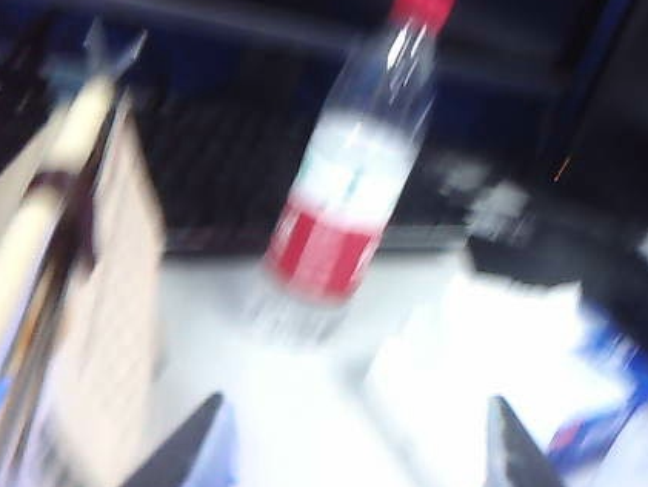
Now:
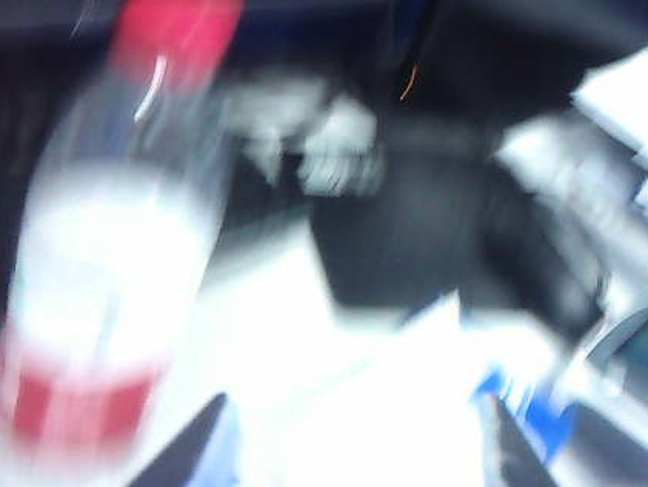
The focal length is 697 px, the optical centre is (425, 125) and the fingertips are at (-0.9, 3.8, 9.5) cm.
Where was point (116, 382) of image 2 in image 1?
[350, 227]
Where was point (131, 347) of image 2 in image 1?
[360, 212]
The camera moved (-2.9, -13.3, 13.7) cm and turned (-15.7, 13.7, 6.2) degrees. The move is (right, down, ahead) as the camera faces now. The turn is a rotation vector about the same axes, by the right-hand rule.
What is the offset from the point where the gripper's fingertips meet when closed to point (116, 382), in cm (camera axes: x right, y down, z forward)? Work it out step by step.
Same point in image 1: (350, 227)
Lens distortion: small
Corrected for the turn = (350, 227) rotated by (15.7, -13.7, -6.2) degrees = (175, 52)
Shift in y = 52 - 382 = -330 px
Pixels from centre = 52 - 125 = -73 px
Depth = (focal length * move down - pixels from centre * move ahead) / shift = (697 * (-13.3) - (-73) * 13.7) / (-330) = (-9270.1 - (-1000.1)) / (-330) = -8270 / (-330) = 25.1 cm
Right of the camera = (x - centre x) * depth / focal length = (116 - 425) * 25.1 / 697 = -11.1 cm
Down from the camera = (y - centre y) * depth / focal length = (382 - 125) * 25.1 / 697 = 9.3 cm
From the fingertips = (right, down, depth) - fingertips = (-11.1, 9.3, 25.1) - (-0.9, 3.8, 9.5) = (-10.2, 5.5, 15.6) cm
If I closed now, would that point be between the fingertips? no
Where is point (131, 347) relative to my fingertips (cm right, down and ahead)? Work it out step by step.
Same point in image 1: (360, 212)
Lens distortion: small
Corrected for the turn = (360, 212) rotated by (15.7, -13.7, -6.2) degrees = (183, 35)
Shift in y = 35 - 347 = -312 px
Pixels from centre = 35 - 125 = -90 px
Depth = (focal length * move down - pixels from centre * move ahead) / shift = (697 * (-13.3) - (-90) * 13.7) / (-312) = (-9270.1 - (-1233)) / (-312) = -8037.1 / (-312) = 25.8 cm
Right of the camera = (x - centre x) * depth / focal length = (131 - 425) * 25.8 / 697 = -10.9 cm
Down from the camera = (y - centre y) * depth / focal length = (347 - 125) * 25.8 / 697 = 8.2 cm
From the fingertips = (right, down, depth) - fingertips = (-10.9, 8.2, 25.8) - (-0.9, 3.8, 9.5) = (-10.0, 4.4, 16.3) cm
If I closed now, would that point be between the fingertips? no
